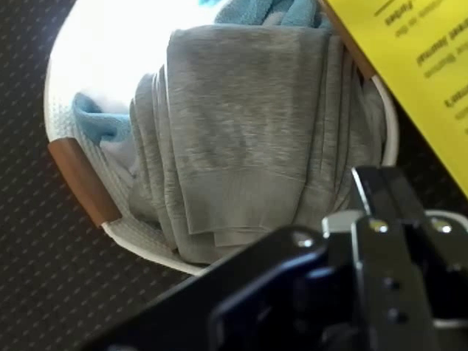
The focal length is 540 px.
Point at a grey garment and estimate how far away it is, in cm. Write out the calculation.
Pixel: (253, 133)
Edge pixels: (137, 143), (381, 145)
Span in the image = sqrt((381 - 137)**2 + (145 - 143)**2) = 244 px
True span ~ 27.1 cm
Depth = focal length * true span / span in the image = 540 * 27.1 / 244 = 60.0 cm
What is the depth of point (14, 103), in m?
1.067
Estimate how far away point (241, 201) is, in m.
0.571
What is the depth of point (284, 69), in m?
0.572
